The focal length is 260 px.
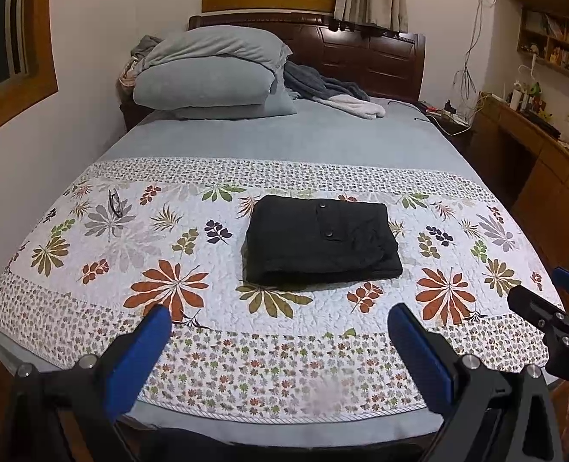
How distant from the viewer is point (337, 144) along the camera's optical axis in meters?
1.048

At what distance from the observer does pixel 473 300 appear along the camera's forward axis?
48.8 centimetres

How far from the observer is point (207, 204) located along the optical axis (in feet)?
2.357

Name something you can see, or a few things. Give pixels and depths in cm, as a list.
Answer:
- rumpled blanket [334, 94]: 139.3 cm

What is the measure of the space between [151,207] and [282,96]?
2.916 feet

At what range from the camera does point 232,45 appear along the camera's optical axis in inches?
38.96

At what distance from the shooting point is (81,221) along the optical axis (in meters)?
0.601

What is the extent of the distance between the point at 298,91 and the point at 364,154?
2.383 ft

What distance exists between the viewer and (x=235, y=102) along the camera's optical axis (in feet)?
3.681

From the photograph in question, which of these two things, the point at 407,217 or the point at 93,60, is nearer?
the point at 407,217

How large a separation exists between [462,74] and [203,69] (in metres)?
2.159

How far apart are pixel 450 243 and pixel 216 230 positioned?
0.637 meters

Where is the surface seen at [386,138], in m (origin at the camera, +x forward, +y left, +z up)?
(1.139, -0.487, 0.442)

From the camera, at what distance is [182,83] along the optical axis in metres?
1.022

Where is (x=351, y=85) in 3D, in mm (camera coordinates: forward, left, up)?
(1412, -414, 895)

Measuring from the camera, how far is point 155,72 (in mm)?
988
